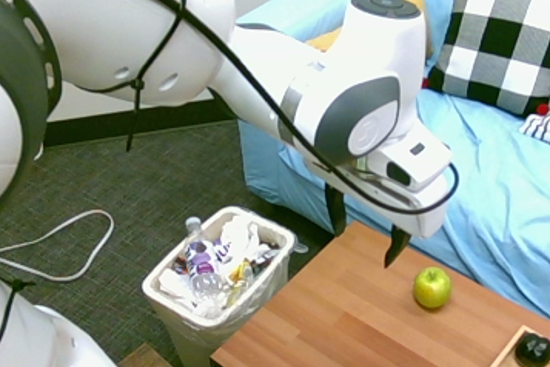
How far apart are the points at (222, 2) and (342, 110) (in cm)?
20.9
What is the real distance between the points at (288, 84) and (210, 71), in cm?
20.1
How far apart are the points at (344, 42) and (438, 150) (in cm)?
17.4
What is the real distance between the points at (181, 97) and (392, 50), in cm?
25.6
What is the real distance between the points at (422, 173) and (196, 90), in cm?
32.9
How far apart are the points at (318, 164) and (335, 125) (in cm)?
23.5
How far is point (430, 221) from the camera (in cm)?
71.0
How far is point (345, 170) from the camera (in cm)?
76.4
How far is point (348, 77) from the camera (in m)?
0.563
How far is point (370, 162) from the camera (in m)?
0.689
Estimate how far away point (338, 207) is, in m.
0.832
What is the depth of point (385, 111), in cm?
58.9
